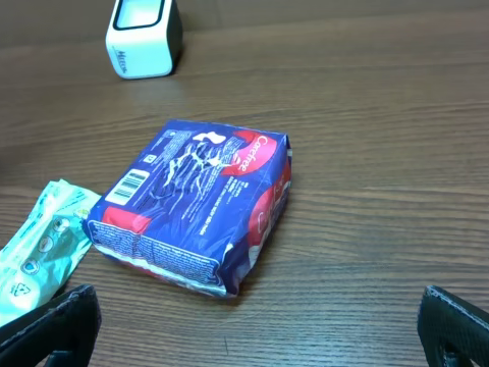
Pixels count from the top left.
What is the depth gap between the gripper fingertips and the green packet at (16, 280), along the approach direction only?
roughly 4.4 in
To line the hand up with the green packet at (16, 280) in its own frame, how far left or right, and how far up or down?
6.8 in to the left / 3.6 in down
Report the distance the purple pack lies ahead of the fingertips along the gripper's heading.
roughly 4.5 in
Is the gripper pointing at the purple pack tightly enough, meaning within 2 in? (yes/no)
no
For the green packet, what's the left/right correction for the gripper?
6.8 in to the left
